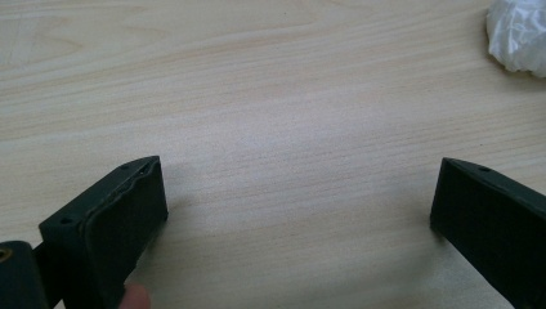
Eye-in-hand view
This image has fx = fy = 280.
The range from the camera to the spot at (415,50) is 13.1 cm.
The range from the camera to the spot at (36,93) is 12.2 cm.
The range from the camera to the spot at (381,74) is 12.5 cm.
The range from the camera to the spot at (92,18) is 14.3 cm.
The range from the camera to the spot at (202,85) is 12.3 cm.
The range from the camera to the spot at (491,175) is 6.9 cm.
